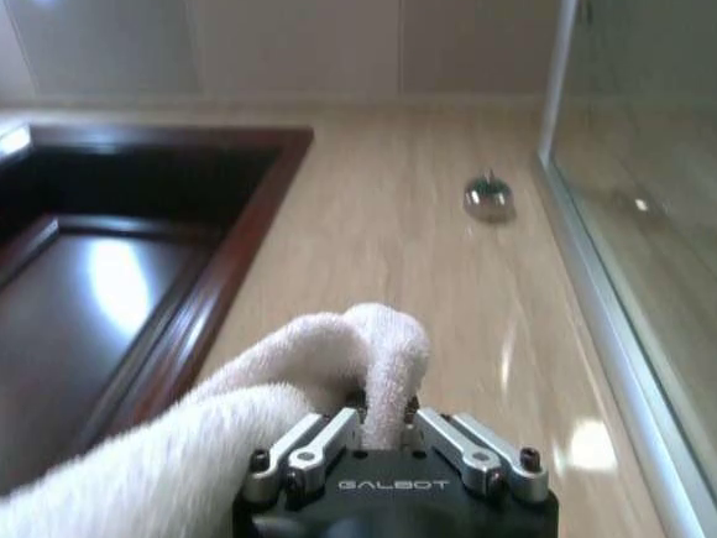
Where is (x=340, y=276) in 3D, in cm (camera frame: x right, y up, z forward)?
(-2.9, -0.9, 62.9)

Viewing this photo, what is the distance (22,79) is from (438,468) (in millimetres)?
1697

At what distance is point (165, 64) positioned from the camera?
47.80 inches

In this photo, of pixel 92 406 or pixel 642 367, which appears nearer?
pixel 642 367

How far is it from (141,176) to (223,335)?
611mm

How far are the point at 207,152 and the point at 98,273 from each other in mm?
304

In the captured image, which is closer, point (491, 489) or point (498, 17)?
point (491, 489)

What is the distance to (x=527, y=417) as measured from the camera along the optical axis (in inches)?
17.42

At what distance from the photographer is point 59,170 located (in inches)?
40.44

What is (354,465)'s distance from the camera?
5.47 inches

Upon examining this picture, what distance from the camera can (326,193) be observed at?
814 millimetres

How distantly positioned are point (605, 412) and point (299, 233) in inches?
19.67

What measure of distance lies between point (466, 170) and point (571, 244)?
0.968ft

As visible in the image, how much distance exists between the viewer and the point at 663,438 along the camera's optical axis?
15.27 inches

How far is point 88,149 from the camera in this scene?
99.5cm

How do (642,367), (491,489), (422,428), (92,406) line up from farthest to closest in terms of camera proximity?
(92,406)
(642,367)
(422,428)
(491,489)

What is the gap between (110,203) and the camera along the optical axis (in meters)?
1.028

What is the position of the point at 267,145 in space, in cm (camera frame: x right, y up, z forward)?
(-21.3, 21.7, 93.6)

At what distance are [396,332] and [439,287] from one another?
1.346 ft

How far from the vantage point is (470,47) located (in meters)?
1.078

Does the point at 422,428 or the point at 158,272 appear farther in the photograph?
the point at 158,272

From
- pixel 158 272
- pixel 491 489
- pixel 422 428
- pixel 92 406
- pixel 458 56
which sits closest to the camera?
pixel 491 489

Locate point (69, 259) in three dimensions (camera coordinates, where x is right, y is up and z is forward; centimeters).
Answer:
(-63.1, 1.6, 86.7)
